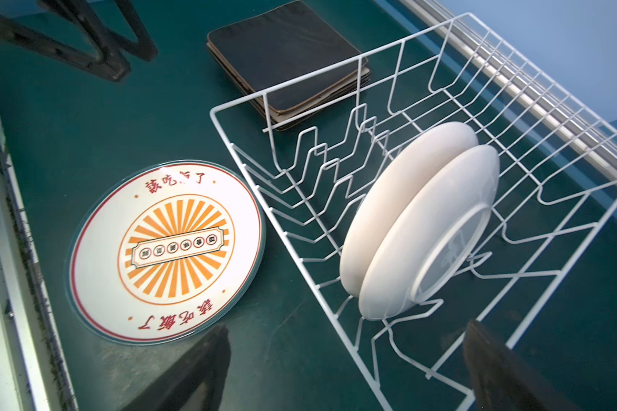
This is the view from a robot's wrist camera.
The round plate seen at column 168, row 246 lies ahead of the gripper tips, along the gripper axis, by 18.2 cm.
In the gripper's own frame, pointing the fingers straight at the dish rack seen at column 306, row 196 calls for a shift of 5.2 cm left and 7.1 cm down.
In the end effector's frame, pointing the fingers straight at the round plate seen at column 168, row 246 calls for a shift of 21.2 cm left and 9.7 cm down.
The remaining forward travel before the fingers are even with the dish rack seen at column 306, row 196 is 26.3 cm.
